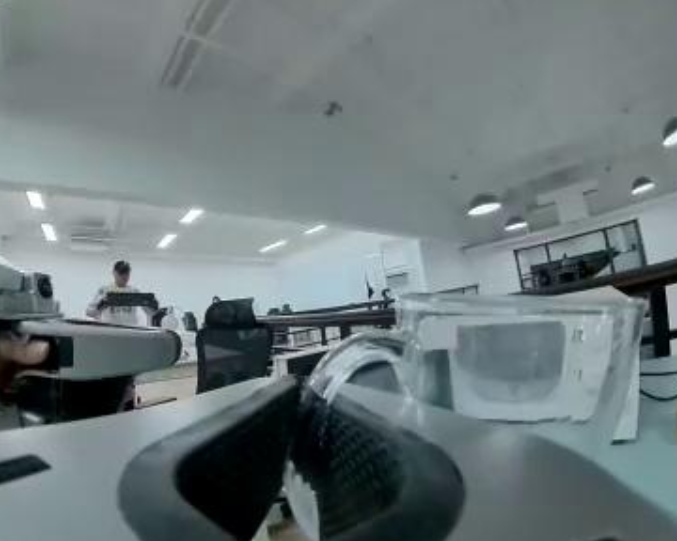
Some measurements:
| the surface at (119,151) depth from viewpoint | 2.02 m |
| the surface at (217,139) depth from viewpoint | 2.65 m |
| the surface at (367,196) depth from viewpoint | 4.23 m |
| the surface at (256,17) depth from viewpoint | 1.85 m |
| the surface at (119,83) depth from viewpoint | 1.89 m |
